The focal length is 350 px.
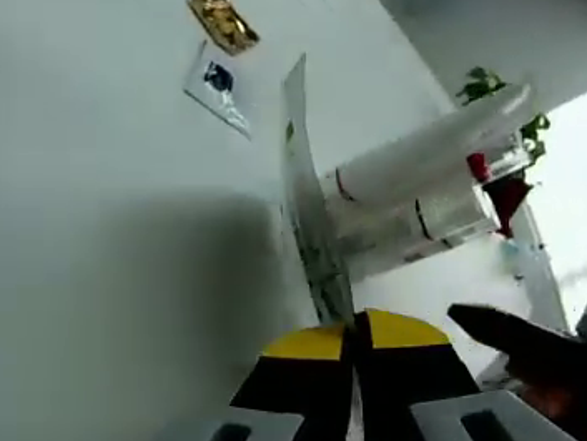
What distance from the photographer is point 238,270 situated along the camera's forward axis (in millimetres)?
197

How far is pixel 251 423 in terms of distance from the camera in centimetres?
6.3

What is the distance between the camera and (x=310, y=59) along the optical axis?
0.374 m

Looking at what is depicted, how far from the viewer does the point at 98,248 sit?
0.447ft

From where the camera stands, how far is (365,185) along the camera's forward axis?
0.804ft

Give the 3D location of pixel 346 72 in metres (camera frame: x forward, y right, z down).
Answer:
(0.460, 0.073, -0.207)

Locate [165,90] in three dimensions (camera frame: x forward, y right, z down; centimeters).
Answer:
(19.2, -7.9, -7.4)

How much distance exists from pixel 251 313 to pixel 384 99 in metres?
0.492

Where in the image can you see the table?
(19, 85)

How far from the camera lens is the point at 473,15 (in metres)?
2.365

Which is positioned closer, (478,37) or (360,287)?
(360,287)

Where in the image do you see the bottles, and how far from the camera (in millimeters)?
(428, 158), 220 millimeters

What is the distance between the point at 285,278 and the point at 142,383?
0.384ft

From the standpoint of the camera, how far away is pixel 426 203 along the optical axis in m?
0.216

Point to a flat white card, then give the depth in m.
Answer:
(218, 85), 0.233 m

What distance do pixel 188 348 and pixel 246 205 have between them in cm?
9.7

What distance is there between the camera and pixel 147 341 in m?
0.139

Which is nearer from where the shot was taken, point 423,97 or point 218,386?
point 218,386

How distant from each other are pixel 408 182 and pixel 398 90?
513 millimetres

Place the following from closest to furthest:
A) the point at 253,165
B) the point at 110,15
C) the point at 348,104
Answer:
the point at 110,15 < the point at 253,165 < the point at 348,104
